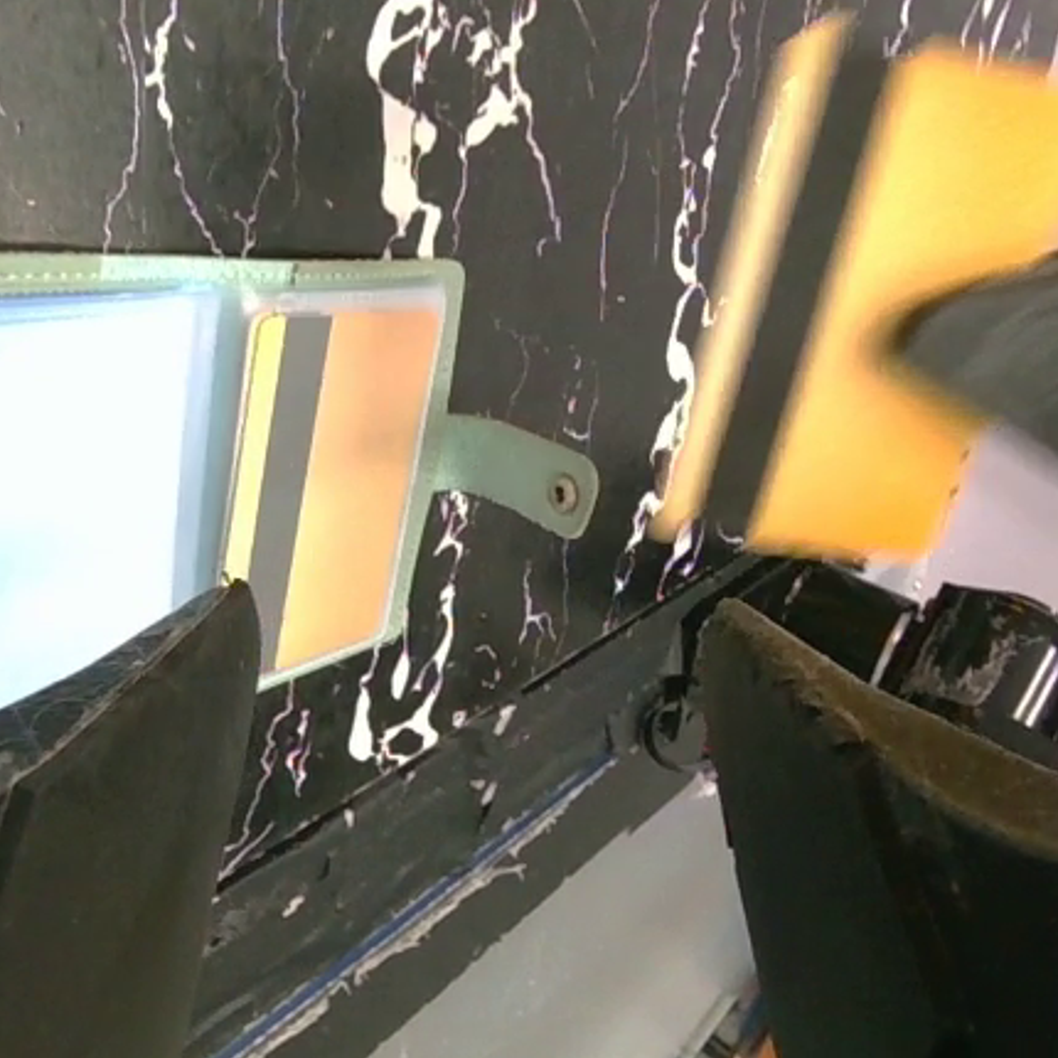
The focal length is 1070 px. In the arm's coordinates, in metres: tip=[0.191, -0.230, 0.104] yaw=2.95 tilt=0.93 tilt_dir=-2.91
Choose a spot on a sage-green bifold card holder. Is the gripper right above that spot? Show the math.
Sage-green bifold card holder: at (40, 439)
Spot straight below the gripper: (137, 434)
Gap right in the picture ~ -0.019 m
Gap up in the picture ~ 0.008 m
Picture right, in the arm's axes = (cos(yaw), sin(yaw)) = (cos(2.95), sin(2.95)) = (-0.982, 0.190)
Picture up, in the arm's axes = (-sin(yaw), cos(yaw)) = (-0.190, -0.982)
Move = gap right * picture right + gap up * picture up = -0.019 * (-0.982, 0.190) + 0.008 * (-0.190, -0.982) = (0.017, -0.011) m
New position = tip + move = (0.191, -0.230) + (0.017, -0.011) = (0.208, -0.241) m
Distance to move = sqrt(0.017**2 + (-0.011)**2) = 0.02025 m
Lined up (within 0.02 m)? 0.02025 >= 0.02, so no
